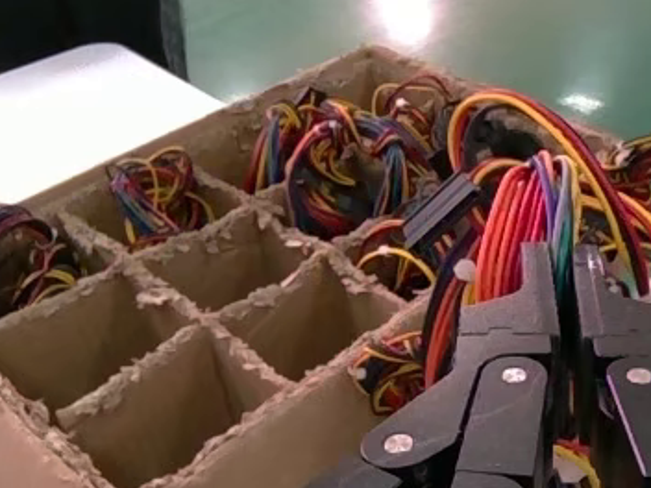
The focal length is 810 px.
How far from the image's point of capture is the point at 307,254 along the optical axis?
52.8 cm

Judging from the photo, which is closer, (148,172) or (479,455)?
(479,455)

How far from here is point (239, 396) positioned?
0.474 m

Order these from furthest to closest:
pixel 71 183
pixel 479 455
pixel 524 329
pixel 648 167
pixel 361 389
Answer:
pixel 71 183
pixel 648 167
pixel 361 389
pixel 524 329
pixel 479 455

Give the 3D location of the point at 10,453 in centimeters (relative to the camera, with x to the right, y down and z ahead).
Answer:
(-14.4, 9.9, 41.7)

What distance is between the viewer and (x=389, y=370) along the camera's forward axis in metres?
0.430

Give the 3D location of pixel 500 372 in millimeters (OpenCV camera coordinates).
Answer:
(25, 19, 115)

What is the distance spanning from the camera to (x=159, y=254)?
1.759 ft

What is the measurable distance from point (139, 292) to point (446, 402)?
0.421 m

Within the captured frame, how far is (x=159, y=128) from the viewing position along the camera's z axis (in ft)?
3.778

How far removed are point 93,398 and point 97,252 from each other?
13.0cm

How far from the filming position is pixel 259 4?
10.523 feet

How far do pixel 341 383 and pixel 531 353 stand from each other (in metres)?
0.303

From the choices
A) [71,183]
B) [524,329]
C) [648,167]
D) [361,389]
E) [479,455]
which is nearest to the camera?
[479,455]

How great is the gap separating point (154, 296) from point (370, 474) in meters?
0.419

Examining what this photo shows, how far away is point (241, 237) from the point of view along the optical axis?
567mm

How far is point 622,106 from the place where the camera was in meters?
2.401

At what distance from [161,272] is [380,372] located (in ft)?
0.577

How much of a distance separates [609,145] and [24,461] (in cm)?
39.4

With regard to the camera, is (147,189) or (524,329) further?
(147,189)

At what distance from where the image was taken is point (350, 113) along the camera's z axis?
1.860 feet

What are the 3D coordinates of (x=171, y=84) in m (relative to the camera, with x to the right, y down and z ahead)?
(-0.211, -0.228, 1.237)

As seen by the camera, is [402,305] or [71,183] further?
[71,183]
